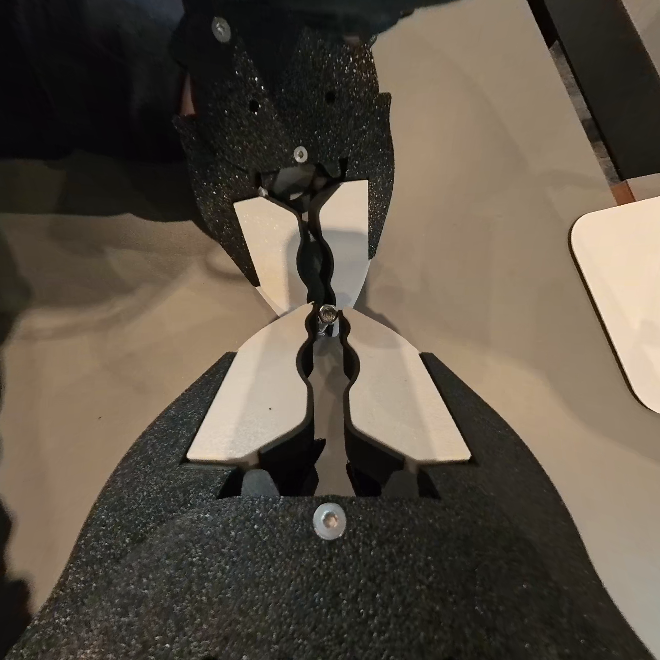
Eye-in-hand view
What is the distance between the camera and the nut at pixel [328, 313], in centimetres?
14.0cm

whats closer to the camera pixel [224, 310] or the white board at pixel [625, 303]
Pixel [224, 310]

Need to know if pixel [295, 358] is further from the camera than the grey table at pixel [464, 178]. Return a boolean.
False

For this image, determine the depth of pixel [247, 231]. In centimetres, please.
12.8cm

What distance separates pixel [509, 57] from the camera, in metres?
0.254m

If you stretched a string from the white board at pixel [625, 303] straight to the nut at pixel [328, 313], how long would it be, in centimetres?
25.1cm

